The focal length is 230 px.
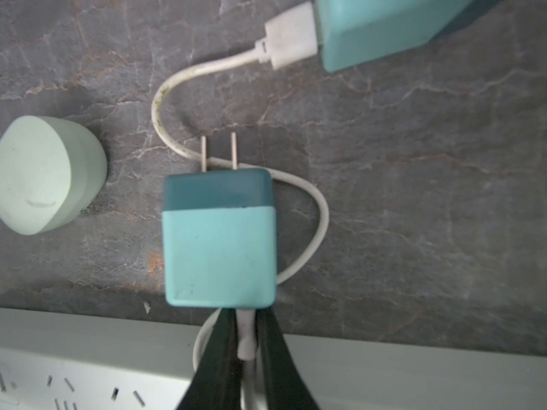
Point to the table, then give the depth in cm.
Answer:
(439, 212), 10.5 cm

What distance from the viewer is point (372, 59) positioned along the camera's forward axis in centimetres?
10.3

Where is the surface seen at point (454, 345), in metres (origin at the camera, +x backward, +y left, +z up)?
(-0.108, -0.077, -0.057)

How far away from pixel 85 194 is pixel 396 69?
0.523 ft

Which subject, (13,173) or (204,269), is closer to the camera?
(204,269)

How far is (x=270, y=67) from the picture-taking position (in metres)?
0.11

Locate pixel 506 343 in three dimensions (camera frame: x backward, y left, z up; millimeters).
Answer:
(-106, -95, -54)

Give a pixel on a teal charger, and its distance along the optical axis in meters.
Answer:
(219,241), 0.084 meters

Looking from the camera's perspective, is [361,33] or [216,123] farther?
[216,123]

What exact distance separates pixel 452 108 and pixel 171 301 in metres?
0.13

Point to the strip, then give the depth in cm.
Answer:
[65, 358], 9.6 cm

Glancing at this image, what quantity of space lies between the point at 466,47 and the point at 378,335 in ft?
0.39

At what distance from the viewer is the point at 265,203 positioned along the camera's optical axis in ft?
0.28

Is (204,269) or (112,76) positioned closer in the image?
(204,269)

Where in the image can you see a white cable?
(156, 113)

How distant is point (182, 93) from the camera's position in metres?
0.11

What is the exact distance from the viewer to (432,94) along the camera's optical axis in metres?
0.10

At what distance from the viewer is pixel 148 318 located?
0.12m

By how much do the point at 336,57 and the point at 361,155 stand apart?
3.9cm

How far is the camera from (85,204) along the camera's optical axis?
0.12m

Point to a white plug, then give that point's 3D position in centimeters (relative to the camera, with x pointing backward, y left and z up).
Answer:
(245, 340), at (-7.9, 1.0, -4.3)

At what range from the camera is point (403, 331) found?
0.362 feet
